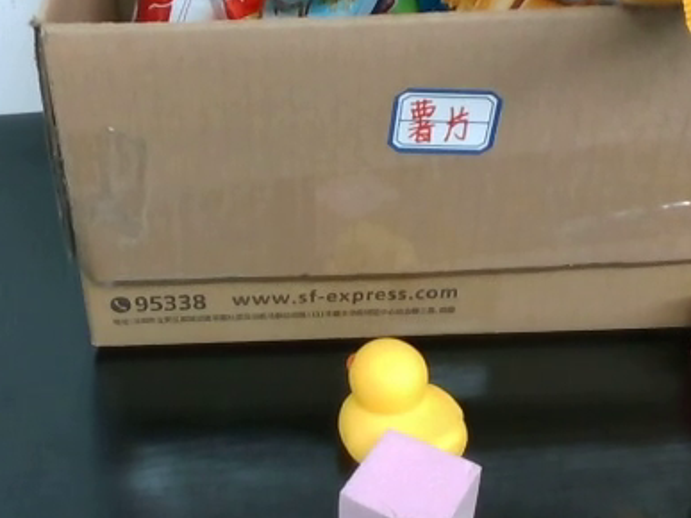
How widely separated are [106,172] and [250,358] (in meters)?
0.114

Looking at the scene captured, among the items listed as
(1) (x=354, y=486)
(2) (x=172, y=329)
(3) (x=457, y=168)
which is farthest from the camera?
(2) (x=172, y=329)

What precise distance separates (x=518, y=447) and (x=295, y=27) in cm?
18.9

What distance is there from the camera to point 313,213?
0.431m

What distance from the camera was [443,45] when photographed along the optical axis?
389mm

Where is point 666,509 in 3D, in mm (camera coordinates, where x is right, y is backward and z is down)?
(120, -417, 95)

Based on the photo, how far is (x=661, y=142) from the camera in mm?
427

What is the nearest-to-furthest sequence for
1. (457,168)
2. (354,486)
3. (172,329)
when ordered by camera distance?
(354,486) → (457,168) → (172,329)

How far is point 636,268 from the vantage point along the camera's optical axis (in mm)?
470

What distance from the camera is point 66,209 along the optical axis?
421mm

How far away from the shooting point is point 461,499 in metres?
0.370

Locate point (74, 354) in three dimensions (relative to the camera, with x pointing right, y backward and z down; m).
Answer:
(-0.122, -0.474, 0.043)

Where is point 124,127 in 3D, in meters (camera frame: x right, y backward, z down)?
(-0.082, -0.397, -0.049)

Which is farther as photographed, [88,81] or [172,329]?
[172,329]

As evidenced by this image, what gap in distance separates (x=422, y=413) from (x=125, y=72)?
0.555 ft

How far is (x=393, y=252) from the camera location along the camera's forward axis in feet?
1.477

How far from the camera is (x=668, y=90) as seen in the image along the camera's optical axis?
412mm

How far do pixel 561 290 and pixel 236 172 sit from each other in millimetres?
154

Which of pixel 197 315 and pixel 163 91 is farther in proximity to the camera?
pixel 197 315

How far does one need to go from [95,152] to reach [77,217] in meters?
0.032

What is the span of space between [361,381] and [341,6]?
158 millimetres

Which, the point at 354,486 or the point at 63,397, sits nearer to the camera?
the point at 354,486

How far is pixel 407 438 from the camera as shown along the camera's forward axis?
0.391m
